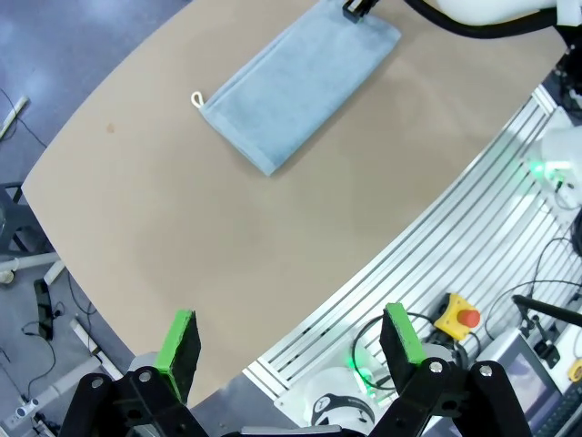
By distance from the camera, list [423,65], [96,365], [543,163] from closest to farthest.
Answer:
[423,65], [543,163], [96,365]

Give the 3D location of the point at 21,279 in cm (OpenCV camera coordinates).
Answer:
(-158.0, 32.0, 146.2)

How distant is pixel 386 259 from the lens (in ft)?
2.218

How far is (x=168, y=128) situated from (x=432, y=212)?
558 millimetres

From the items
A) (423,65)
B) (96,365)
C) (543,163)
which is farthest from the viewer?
(96,365)

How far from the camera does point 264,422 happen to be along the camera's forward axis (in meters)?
1.446

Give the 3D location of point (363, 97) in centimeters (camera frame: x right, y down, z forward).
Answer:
(12.6, -21.9, 53.3)

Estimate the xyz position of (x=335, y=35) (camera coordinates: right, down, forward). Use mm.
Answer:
(82, -343, 531)

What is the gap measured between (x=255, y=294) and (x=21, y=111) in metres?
1.991

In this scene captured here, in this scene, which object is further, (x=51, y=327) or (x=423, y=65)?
(x=51, y=327)

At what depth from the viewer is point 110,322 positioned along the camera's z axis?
55.3 centimetres

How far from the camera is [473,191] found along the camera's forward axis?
668 mm

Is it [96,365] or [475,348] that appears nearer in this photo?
[475,348]

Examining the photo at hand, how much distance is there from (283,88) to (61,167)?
46.6 cm

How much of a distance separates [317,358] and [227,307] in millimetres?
265

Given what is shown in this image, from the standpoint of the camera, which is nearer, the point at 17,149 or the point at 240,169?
the point at 240,169

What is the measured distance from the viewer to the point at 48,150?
55.0cm

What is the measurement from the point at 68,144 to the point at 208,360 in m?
0.506

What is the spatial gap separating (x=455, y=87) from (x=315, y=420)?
66.8 cm

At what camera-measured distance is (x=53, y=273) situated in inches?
55.70

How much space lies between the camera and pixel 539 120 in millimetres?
655

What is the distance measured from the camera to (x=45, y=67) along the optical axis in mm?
1438

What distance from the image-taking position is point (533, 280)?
0.667m
